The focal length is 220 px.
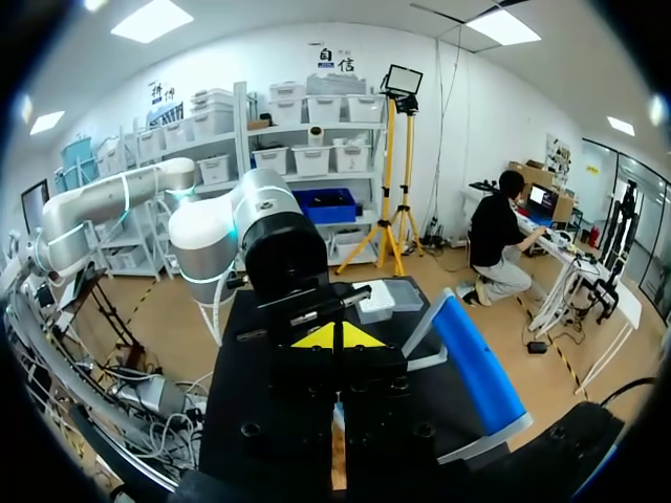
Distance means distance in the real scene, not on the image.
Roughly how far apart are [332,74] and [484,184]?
6.481 ft

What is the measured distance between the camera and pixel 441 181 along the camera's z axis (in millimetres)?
2395

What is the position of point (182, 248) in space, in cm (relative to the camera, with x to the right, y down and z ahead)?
(-21.2, 0.6, 24.5)

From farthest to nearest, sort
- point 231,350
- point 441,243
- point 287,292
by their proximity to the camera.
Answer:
point 441,243, point 231,350, point 287,292

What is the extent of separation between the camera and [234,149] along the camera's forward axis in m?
1.908

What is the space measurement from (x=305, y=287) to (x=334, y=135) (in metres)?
2.001

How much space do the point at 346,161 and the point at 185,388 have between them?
6.850ft

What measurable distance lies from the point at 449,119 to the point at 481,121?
1.823 ft

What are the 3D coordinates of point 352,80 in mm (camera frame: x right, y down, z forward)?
(127, -1653, 1773)

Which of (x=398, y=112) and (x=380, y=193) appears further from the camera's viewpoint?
(x=380, y=193)

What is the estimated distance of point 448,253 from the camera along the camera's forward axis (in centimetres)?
249.1

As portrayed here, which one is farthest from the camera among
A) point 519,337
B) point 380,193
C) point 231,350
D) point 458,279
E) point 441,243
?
point 441,243

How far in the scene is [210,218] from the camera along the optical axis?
0.870ft

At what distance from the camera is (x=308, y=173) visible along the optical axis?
166.7cm

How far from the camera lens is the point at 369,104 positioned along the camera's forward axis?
1474 mm

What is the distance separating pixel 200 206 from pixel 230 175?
1742 millimetres

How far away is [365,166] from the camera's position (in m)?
1.749

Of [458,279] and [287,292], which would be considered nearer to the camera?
[287,292]

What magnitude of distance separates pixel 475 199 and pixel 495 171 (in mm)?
999

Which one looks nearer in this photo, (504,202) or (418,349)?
(418,349)

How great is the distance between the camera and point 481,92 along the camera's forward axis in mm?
1884

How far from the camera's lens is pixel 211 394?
0.400 meters

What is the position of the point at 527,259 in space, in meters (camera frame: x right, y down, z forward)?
(2.572, 0.201, 2.216)
